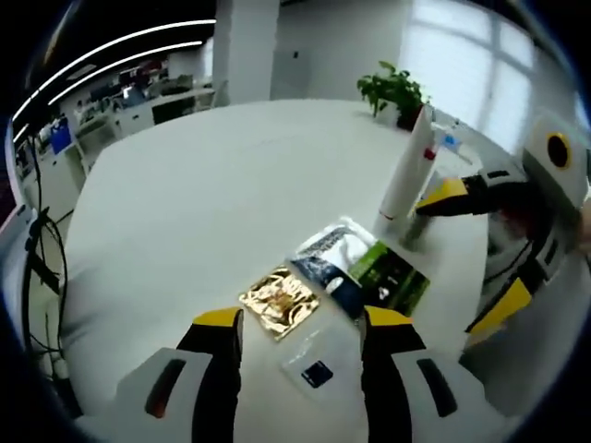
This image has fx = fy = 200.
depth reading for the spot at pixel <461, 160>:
0.720 m
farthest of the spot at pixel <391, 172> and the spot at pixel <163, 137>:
the spot at pixel <163, 137>
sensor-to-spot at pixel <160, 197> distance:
0.293 m
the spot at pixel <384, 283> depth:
0.208 m
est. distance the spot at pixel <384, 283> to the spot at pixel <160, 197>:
0.386 m
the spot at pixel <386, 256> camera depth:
0.237 m
